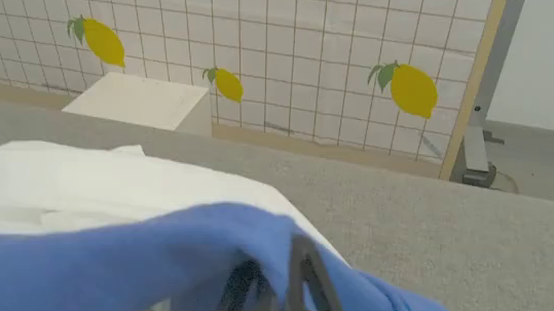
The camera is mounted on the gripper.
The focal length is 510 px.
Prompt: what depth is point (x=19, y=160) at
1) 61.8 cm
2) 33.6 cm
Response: 2) 33.6 cm

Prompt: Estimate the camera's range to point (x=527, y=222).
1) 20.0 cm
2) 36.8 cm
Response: 2) 36.8 cm

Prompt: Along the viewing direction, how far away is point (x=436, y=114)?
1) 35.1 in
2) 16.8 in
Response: 1) 35.1 in

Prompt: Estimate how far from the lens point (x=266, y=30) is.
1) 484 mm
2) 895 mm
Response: 2) 895 mm

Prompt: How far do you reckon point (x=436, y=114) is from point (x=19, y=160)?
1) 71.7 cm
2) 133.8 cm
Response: 1) 71.7 cm

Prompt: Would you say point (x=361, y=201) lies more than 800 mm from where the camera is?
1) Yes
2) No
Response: 2) No

